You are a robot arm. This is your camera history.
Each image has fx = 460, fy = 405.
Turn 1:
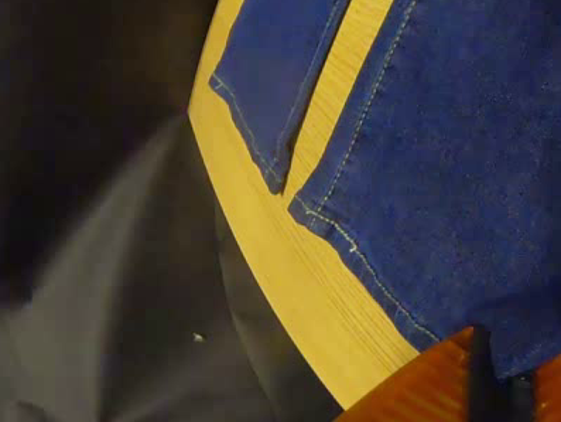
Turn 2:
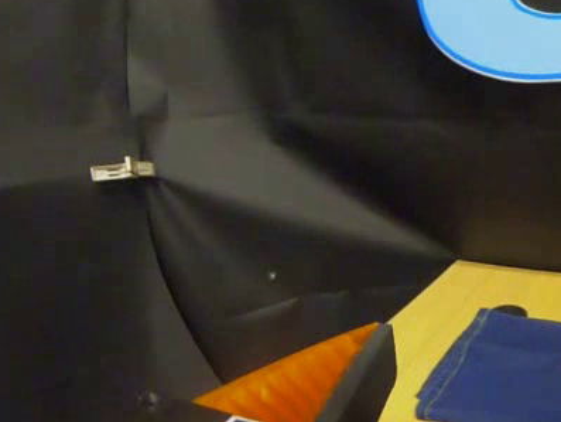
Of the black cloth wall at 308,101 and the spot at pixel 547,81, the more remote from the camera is the black cloth wall at 308,101.
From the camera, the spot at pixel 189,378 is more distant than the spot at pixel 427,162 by 13.7 cm.
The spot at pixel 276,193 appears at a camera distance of 70.5 cm.
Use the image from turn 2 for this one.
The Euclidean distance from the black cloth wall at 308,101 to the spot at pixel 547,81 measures 34.5 cm.
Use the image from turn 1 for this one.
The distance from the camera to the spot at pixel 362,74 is 21.4 cm.
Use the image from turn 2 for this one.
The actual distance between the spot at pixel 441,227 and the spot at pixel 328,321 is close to 28.6 cm.
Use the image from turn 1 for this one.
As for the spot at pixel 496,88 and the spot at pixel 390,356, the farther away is the spot at pixel 390,356.
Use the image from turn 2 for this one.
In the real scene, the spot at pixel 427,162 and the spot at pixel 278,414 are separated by 50.5 cm, point to point.
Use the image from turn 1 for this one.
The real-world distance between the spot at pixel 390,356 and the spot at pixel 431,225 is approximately 8.6 cm.
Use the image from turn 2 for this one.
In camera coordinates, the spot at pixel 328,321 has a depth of 76.6 cm.
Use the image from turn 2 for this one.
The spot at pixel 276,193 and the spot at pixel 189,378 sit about 37.6 cm from each other.
